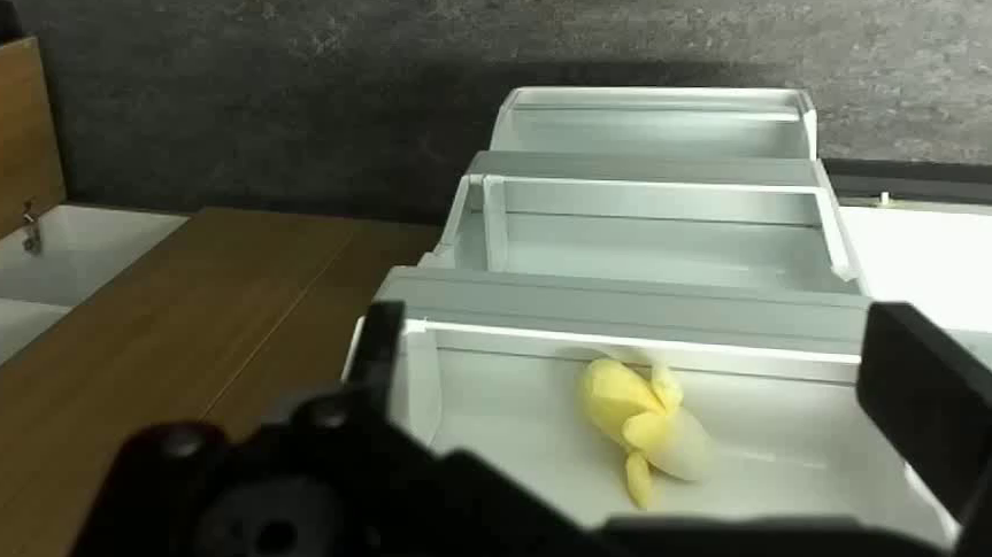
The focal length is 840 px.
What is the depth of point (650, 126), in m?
1.261
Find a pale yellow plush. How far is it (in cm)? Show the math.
Position in the image: (633, 408)
Edge pixels: (611, 358), (674, 476)
Apparent size = sqrt((674 - 611)**2 + (476 - 358)**2) = 134 px
Physical size ~ 10.9 cm
Distance from the camera = focal length * physical size / apparent size = 840 * 10.9 / 134 = 68.3 cm
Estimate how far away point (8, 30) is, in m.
1.838
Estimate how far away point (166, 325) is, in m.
1.372
